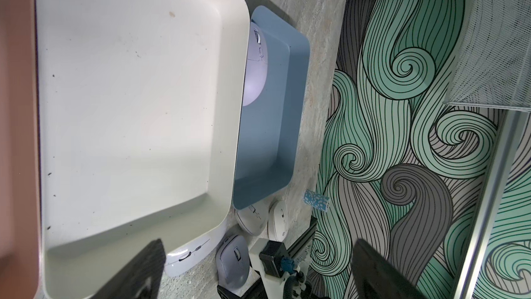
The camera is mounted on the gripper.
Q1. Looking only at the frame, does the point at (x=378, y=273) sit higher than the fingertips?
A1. No.

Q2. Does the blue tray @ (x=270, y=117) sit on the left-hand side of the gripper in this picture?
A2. No

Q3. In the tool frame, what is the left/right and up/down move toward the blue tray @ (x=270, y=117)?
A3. To line the gripper up with the blue tray @ (x=270, y=117) in its own frame, it should move 2.6 cm to the right and 8.1 cm down.

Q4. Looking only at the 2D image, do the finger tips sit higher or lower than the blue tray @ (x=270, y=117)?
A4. In the 2D image, the finger tips appear lower than the blue tray @ (x=270, y=117).

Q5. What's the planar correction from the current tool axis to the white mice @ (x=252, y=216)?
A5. You'd move 1.0 cm to the left and 21.4 cm down.

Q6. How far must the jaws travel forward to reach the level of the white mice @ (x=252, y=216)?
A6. The white mice @ (x=252, y=216) is 20.6 cm ahead.

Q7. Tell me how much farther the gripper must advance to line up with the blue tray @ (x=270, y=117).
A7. 31.0 cm from the fingertips.

